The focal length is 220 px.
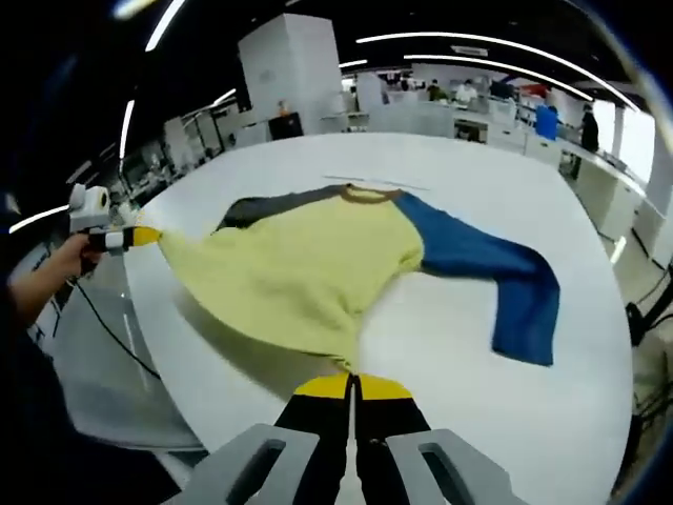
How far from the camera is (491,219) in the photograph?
338 mm

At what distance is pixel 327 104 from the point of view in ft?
7.017

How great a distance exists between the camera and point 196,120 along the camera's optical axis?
11.708 ft

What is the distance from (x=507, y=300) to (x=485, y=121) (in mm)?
2202

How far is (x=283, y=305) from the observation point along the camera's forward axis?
191mm

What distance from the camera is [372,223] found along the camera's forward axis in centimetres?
35.8

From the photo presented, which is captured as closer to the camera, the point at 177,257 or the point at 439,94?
the point at 177,257

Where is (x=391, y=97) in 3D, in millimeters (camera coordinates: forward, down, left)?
(1817, -1845, -461)

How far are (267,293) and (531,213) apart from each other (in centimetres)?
50.3

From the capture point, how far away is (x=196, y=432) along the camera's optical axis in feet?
0.494

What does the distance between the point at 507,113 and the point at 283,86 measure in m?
2.555

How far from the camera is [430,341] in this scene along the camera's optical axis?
0.678 feet

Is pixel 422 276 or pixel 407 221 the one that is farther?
pixel 407 221

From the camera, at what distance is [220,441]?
0.483 ft

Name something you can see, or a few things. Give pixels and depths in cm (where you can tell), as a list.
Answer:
- blue sleeve (505,273): 24.4 cm
- shirt (306,273)

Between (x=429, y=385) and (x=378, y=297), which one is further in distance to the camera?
(x=378, y=297)

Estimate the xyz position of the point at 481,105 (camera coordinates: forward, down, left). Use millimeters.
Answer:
(2508, -2804, -2254)

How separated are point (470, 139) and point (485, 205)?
3.725 m
